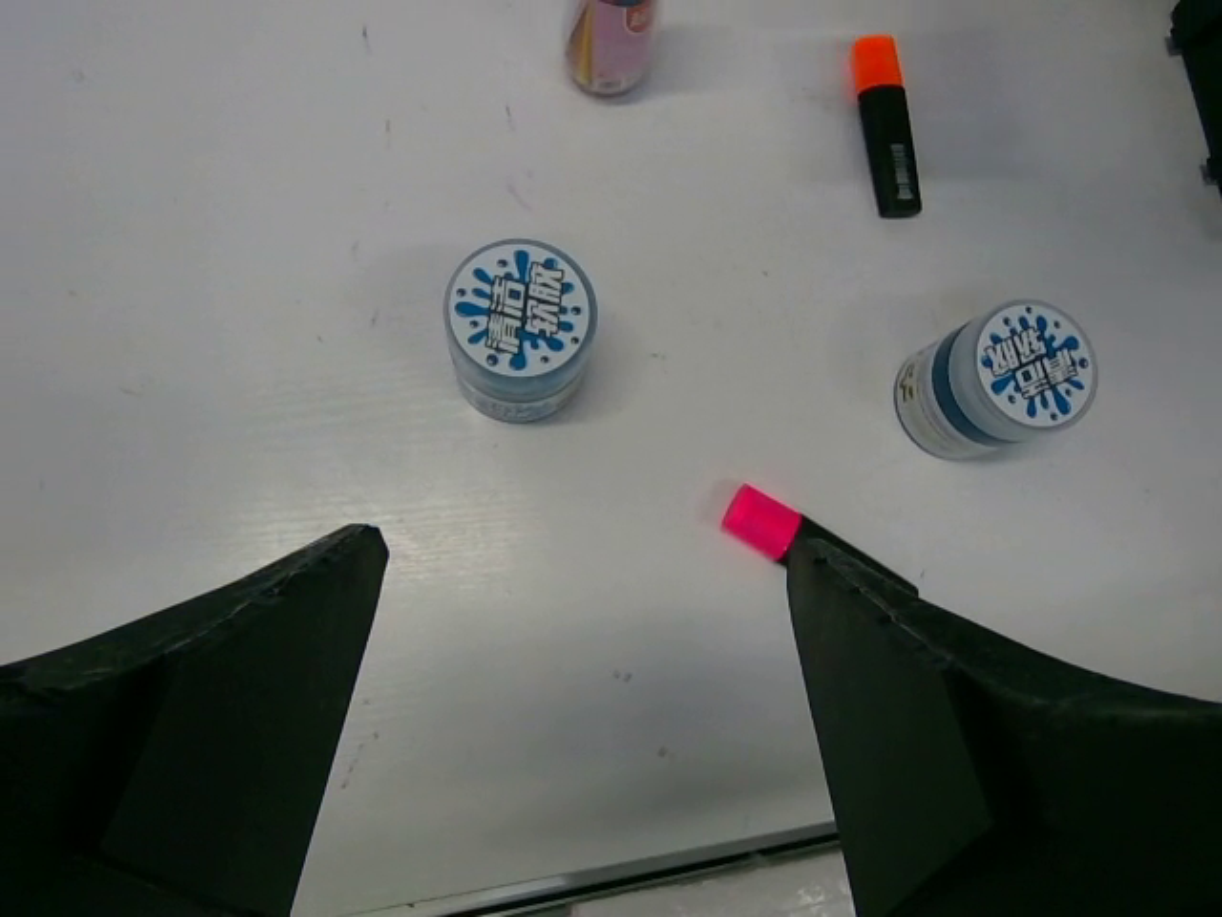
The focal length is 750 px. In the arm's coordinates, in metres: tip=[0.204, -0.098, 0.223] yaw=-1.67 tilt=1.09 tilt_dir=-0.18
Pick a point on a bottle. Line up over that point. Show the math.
Bottle: at (613, 33)
Spot straight below the gripper: (530, 591)
Error right in the image ≈ 0.029 m
Error up in the image ≈ 0.264 m
Image right, in the arm's axes = (cos(yaw), sin(yaw)) = (cos(-1.67), sin(-1.67)) = (-0.099, -0.995)
Image up, in the arm's axes = (-sin(yaw), cos(yaw)) = (0.995, -0.099)
Move = error right * image right + error up * image up = 0.029 * (-0.099, -0.995) + 0.264 * (0.995, -0.099) = (0.260, -0.055) m
Target = tip + move = (0.204, -0.098) + (0.260, -0.055) = (0.464, -0.153) m
Distance to move = sqrt(0.260^2 + (-0.055)^2) = 0.266 m
Lined up before the move (within 0.02 m)? 0.266 >= 0.02, so no
